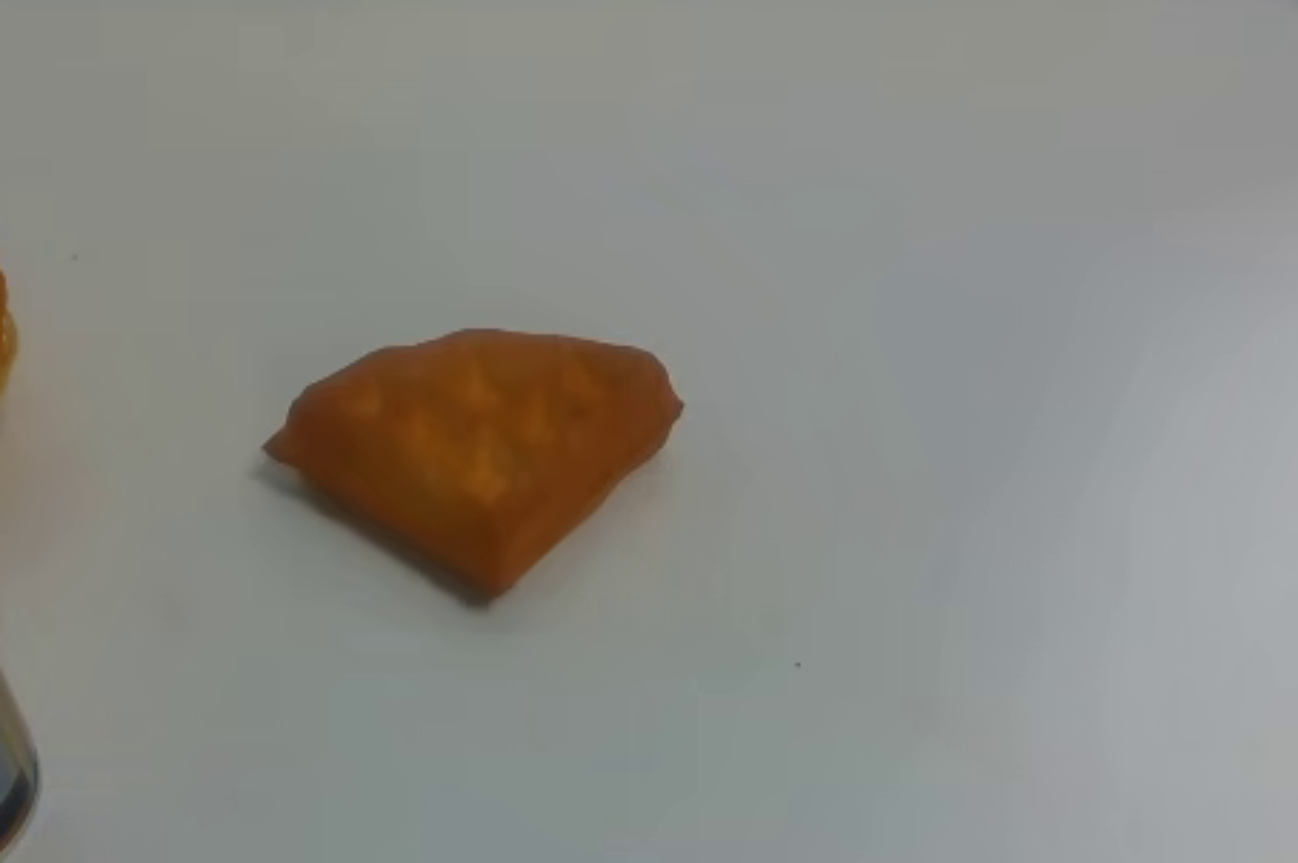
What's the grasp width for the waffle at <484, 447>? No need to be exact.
8 centimeters

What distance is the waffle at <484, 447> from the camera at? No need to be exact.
47 centimeters

